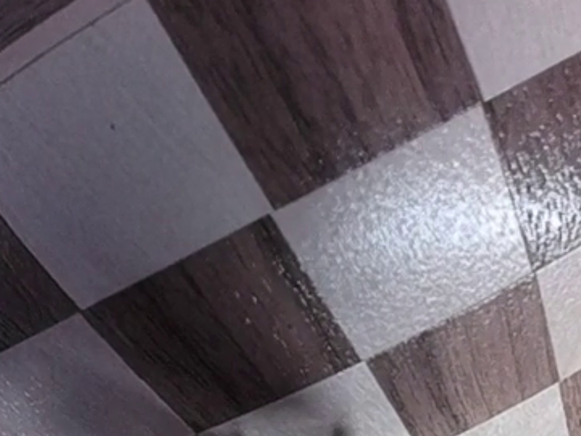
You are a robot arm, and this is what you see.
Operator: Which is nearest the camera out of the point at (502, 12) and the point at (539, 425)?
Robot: The point at (502, 12)
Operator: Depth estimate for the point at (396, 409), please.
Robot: Roughly 9.3 centimeters
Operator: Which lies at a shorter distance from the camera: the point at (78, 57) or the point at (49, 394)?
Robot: The point at (78, 57)
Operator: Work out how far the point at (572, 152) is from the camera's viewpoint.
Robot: Roughly 7.3 centimeters
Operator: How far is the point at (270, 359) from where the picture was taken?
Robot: Roughly 8.3 centimeters
